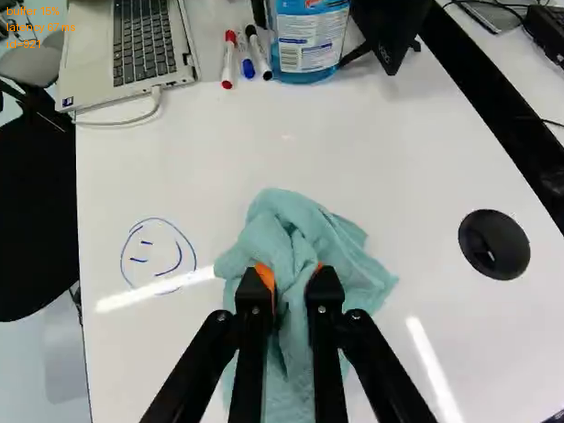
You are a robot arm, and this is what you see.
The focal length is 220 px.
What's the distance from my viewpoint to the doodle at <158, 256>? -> 10.6 inches.
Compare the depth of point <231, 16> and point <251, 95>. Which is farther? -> Point <231, 16>.
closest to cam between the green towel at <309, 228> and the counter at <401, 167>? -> The green towel.
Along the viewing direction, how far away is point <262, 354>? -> 4.0 inches.
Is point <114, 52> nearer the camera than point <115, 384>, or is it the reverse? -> Point <115, 384>.
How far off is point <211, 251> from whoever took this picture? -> 10.6 inches.
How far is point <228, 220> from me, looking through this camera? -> 11.1 inches.
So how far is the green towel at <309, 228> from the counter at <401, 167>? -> 8.6 inches.
